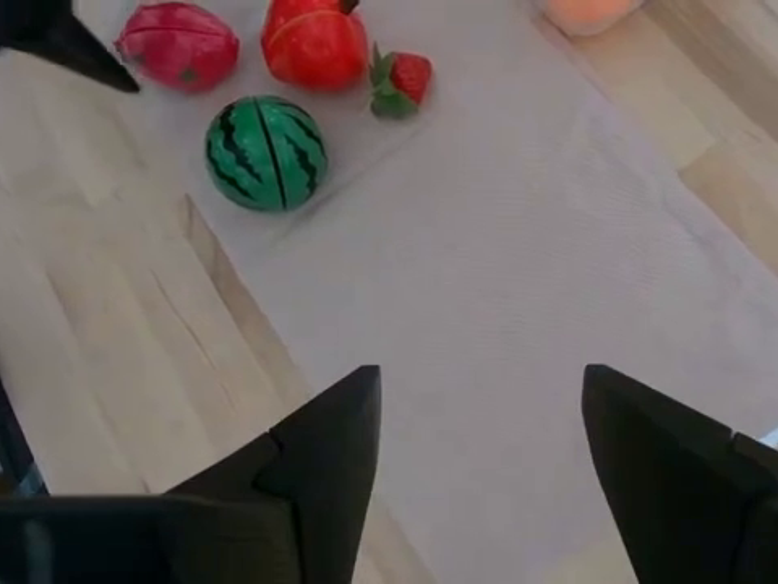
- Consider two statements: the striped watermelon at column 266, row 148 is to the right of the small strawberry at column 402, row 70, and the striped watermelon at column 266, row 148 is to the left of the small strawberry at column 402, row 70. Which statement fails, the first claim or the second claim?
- The first claim.
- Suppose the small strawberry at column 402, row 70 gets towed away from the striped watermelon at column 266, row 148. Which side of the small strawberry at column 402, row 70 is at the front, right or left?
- Right.
